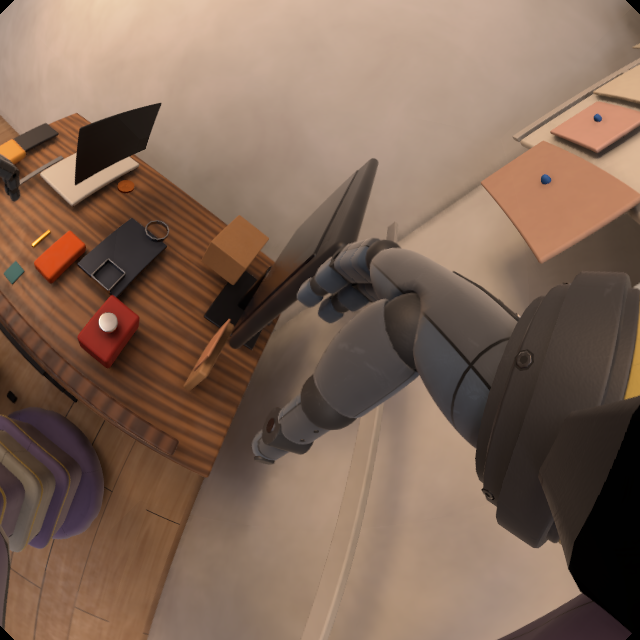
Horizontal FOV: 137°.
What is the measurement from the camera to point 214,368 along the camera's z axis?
0.634 m

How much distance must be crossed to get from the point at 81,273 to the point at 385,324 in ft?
2.437

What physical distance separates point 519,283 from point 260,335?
0.678m

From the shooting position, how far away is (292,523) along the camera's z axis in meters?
0.504

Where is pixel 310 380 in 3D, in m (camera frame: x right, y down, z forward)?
(-0.003, 0.022, 0.094)

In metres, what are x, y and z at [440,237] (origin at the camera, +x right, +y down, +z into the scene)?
(0.388, -0.266, 0.773)

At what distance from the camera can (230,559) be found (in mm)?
545

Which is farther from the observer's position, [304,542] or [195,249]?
[195,249]

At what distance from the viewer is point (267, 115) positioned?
74.6cm

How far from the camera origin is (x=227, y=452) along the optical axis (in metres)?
1.069

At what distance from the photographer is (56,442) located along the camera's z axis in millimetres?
590

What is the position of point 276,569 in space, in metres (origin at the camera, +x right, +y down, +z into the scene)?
(-0.101, 0.579, 0.422)

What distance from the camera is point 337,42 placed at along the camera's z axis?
50.7 centimetres

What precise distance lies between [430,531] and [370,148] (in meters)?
1.023

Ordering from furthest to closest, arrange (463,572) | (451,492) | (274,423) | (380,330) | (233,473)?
(233,473) → (451,492) → (463,572) → (274,423) → (380,330)

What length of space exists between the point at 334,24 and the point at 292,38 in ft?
0.477

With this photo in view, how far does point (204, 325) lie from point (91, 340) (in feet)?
1.016

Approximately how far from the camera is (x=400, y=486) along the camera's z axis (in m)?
0.386

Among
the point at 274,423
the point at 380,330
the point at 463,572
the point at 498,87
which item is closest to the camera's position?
the point at 380,330

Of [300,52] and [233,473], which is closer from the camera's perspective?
[300,52]

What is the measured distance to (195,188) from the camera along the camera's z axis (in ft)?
3.376

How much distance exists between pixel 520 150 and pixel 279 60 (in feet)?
2.835
